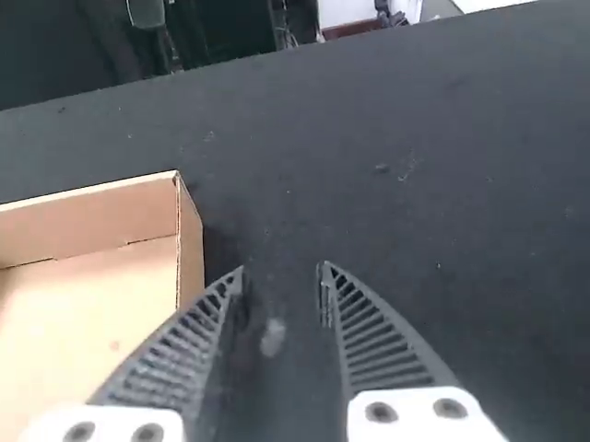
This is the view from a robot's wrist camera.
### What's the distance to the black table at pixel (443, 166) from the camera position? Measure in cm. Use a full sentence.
Relative to the camera, the black table at pixel (443, 166) sits at a depth of 26.4 centimeters.

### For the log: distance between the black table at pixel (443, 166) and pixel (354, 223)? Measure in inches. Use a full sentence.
The direct distance between the black table at pixel (443, 166) and pixel (354, 223) works out to 2.8 inches.

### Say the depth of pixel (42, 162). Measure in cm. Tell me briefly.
Pixel (42, 162) sits 33.3 centimeters from the camera.

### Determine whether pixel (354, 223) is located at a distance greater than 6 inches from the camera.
Yes.

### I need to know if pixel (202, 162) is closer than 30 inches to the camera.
Yes.

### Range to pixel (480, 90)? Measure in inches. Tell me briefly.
Measured from the camera, pixel (480, 90) is 11.8 inches away.

